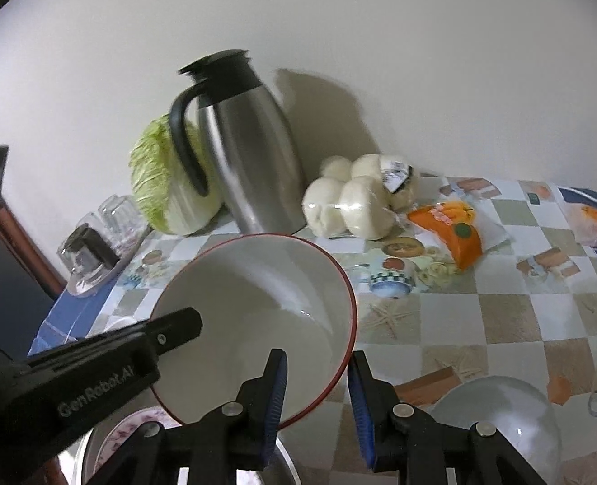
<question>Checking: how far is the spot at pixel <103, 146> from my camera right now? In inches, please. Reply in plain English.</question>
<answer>The spot at pixel <103, 146> is at a depth of 20.4 in.</answer>
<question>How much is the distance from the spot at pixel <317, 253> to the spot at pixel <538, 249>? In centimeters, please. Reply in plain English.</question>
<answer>distance from the spot at pixel <317, 253> to the spot at pixel <538, 249> is roughly 31.2 cm</answer>
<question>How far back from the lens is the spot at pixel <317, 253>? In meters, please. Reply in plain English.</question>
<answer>The spot at pixel <317, 253> is at a depth of 0.152 m.</answer>
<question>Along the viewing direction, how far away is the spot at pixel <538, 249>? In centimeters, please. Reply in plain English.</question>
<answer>Looking through the camera, the spot at pixel <538, 249> is about 25.7 cm away.</answer>
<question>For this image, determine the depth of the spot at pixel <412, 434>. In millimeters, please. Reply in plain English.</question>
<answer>The camera is separated from the spot at pixel <412, 434> by 57 mm.</answer>
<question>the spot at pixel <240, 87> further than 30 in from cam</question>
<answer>No</answer>
